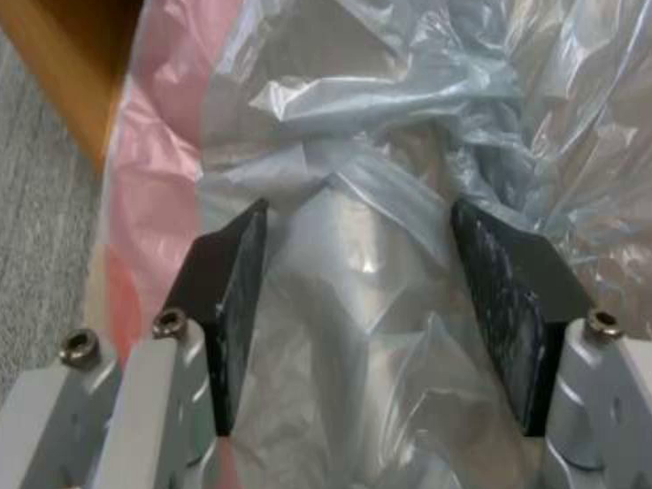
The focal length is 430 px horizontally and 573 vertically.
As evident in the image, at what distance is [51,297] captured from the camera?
441 mm

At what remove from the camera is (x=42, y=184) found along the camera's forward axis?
50.5cm

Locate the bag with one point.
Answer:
(393, 108)

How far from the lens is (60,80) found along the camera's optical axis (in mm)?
359

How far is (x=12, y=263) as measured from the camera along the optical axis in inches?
18.25

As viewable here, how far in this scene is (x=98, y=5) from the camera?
1.441 feet

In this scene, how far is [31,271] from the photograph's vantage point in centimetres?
45.7

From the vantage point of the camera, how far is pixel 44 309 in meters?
0.436

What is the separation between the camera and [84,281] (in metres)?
0.444

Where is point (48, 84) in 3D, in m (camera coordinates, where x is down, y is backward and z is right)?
(-0.101, -0.352, -0.233)
